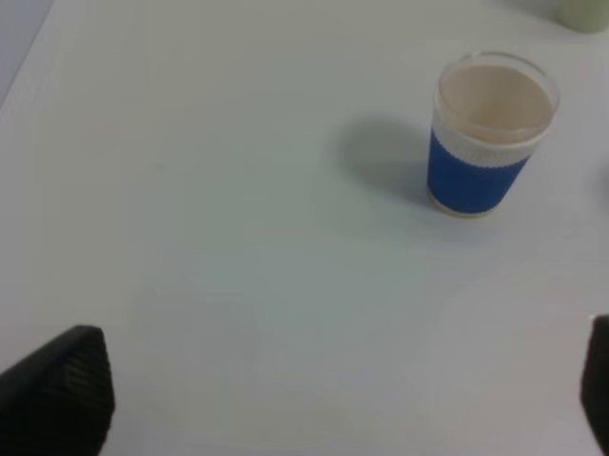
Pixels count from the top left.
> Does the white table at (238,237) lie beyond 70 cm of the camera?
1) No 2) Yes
1
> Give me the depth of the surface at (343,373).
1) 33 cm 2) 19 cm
1
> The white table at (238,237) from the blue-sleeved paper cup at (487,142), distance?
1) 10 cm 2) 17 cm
2
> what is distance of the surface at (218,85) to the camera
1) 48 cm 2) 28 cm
1
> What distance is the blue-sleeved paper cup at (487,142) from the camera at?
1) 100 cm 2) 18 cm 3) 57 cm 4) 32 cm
4
